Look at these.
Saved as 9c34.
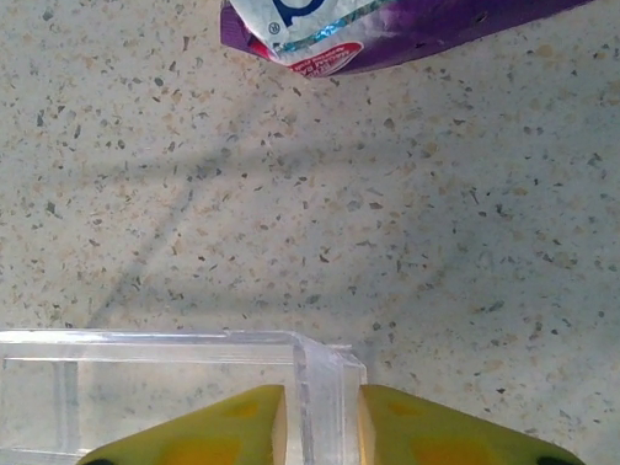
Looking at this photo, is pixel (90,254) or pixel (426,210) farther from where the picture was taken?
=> Pixel (90,254).
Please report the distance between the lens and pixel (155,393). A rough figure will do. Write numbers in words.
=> Six inches.
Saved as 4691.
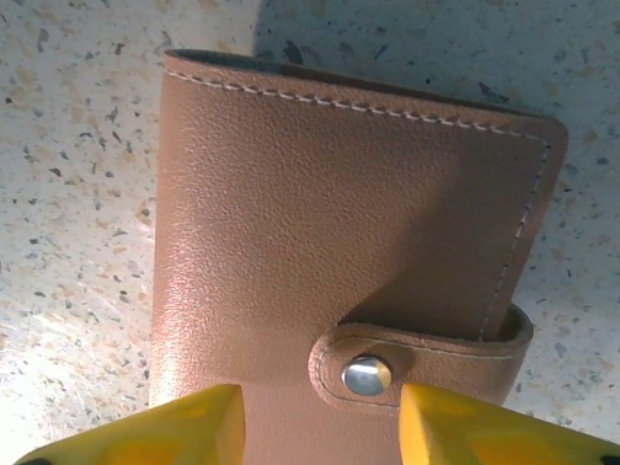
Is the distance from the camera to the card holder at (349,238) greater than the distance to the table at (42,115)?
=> No.
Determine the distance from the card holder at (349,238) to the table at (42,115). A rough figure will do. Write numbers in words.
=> Three inches.
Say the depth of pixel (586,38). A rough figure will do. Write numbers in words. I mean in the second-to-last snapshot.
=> Five inches.
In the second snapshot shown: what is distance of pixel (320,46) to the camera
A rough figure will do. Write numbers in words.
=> Four inches.
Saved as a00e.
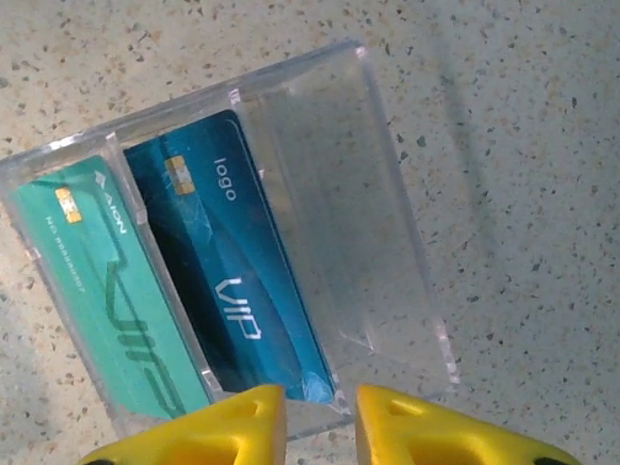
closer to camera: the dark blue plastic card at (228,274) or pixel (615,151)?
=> The dark blue plastic card at (228,274).
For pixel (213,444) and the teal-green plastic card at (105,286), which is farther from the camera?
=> The teal-green plastic card at (105,286).
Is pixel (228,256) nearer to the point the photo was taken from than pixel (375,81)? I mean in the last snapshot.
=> Yes.
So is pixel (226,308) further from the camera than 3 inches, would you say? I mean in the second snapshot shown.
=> Yes.
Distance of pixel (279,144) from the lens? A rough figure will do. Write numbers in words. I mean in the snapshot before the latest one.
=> Three inches.
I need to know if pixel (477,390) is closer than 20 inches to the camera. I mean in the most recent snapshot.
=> Yes.
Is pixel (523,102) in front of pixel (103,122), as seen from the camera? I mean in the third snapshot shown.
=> No.
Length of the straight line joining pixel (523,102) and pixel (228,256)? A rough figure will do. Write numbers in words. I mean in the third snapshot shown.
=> Five inches.
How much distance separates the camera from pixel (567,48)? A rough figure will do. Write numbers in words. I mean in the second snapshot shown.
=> Four inches.
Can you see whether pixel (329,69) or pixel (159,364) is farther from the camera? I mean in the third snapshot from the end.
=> Pixel (159,364).
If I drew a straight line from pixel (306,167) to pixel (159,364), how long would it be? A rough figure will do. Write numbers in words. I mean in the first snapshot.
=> Three inches.
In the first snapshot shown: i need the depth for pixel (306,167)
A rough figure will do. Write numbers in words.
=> Six inches.
